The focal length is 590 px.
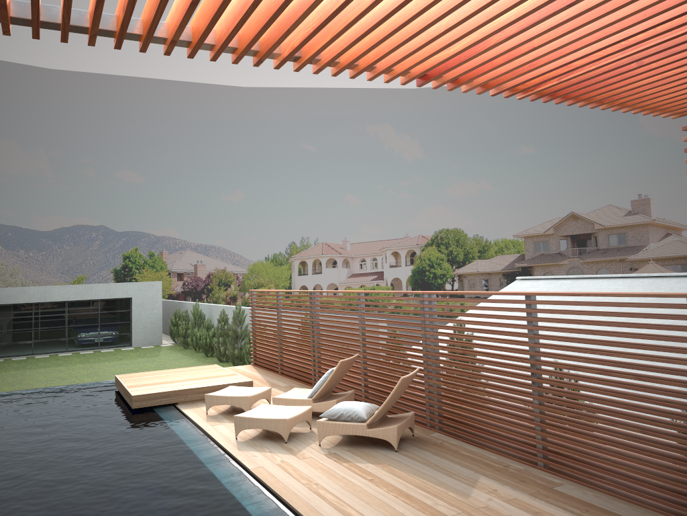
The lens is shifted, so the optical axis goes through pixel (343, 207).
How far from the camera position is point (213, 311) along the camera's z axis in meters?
22.5

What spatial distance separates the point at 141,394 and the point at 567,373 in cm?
677

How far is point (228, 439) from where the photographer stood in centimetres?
748

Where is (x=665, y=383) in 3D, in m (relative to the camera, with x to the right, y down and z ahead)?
(2.55, 1.39, 4.70)

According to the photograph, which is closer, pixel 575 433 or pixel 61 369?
pixel 575 433

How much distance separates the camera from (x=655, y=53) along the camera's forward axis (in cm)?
311

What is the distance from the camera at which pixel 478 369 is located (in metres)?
6.70

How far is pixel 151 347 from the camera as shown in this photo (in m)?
25.1

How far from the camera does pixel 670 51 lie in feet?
10.3

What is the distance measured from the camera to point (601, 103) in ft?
13.3

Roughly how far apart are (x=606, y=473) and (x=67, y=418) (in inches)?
304

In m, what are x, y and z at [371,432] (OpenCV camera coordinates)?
(0.32, 2.56, 6.78)

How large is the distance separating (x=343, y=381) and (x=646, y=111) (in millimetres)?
6775

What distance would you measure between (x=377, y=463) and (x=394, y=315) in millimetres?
2494

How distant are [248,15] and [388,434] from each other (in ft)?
18.0

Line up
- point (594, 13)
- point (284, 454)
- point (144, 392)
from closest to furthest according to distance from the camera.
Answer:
point (594, 13)
point (284, 454)
point (144, 392)

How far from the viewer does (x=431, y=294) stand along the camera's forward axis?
25.0 ft

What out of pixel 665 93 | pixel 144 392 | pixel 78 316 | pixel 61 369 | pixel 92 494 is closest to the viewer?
pixel 665 93

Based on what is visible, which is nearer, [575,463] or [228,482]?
[575,463]

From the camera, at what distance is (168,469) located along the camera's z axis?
6.40 meters

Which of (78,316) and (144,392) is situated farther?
(78,316)

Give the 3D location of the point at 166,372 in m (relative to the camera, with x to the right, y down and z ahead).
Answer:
(-3.50, 3.24, 11.71)

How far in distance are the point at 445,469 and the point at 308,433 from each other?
219 centimetres
